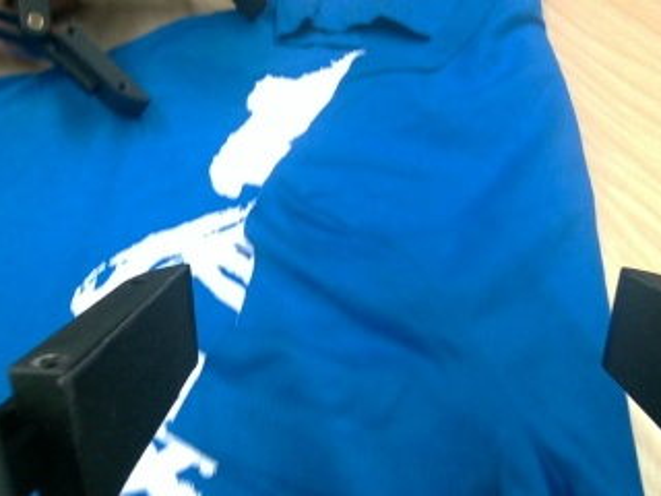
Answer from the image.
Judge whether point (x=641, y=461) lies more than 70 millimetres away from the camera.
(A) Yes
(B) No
A
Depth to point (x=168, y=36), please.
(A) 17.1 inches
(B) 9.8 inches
B
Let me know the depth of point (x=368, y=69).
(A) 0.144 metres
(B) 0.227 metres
B
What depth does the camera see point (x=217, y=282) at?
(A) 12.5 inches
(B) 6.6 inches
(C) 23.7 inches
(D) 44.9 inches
B
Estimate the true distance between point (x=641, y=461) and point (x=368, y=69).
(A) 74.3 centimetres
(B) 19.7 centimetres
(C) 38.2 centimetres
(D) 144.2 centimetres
B
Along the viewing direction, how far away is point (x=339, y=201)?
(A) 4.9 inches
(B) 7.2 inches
B
